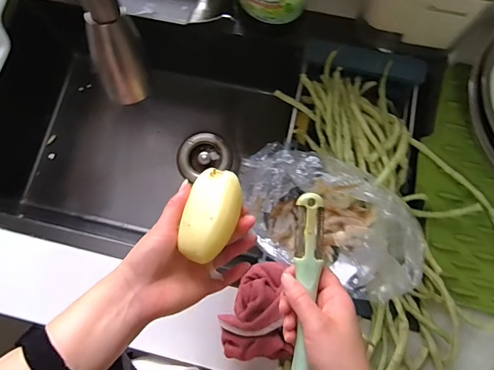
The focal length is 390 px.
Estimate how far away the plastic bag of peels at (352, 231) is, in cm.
52.5
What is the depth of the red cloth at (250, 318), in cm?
48.2
